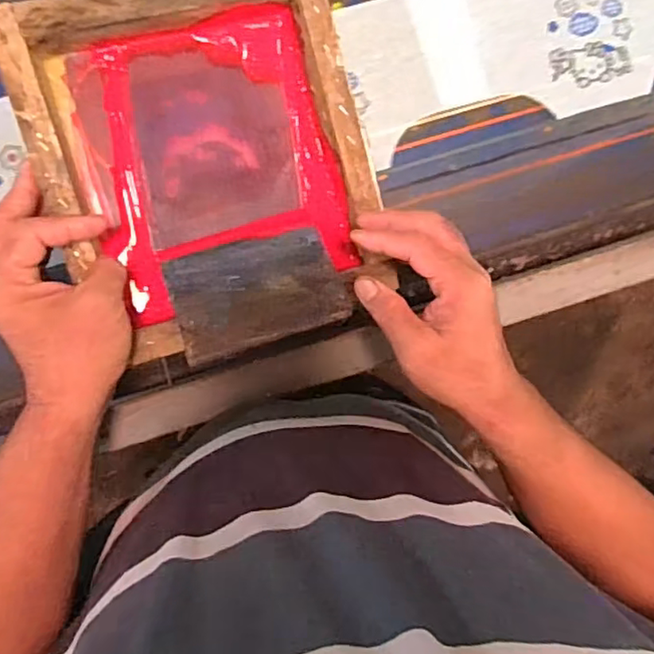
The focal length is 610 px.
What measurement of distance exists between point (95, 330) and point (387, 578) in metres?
0.241

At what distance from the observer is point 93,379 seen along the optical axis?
404 mm

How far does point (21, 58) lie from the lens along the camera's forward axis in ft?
1.355

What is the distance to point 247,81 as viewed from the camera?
1.599 ft

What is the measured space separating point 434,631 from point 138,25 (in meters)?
0.425

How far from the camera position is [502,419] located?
0.419 meters

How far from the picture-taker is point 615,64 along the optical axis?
53.1 cm

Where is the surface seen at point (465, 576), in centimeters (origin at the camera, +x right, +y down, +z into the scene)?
(7.1, 12.9, 31.7)

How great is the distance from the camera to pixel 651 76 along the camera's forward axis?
0.534 m

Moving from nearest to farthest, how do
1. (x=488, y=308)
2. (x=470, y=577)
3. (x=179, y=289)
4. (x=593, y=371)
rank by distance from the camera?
(x=470, y=577) < (x=488, y=308) < (x=179, y=289) < (x=593, y=371)

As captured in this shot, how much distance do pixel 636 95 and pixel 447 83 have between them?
16.9 centimetres

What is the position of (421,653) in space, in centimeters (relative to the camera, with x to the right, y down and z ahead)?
(4.2, 14.5, 27.2)

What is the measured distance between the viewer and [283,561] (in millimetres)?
328

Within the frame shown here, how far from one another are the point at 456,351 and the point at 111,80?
327mm

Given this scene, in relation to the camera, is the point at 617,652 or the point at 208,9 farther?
the point at 208,9

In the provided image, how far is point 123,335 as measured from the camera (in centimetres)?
41.5

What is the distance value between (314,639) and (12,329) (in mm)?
264

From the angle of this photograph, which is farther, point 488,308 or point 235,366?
point 235,366

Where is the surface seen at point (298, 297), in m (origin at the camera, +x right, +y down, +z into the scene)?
(-0.021, -0.022, 0.453)

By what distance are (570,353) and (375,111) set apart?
1257 mm

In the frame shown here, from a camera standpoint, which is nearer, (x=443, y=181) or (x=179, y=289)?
(x=179, y=289)

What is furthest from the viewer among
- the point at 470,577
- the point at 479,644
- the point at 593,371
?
the point at 593,371

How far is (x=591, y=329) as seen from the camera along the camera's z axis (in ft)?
5.137
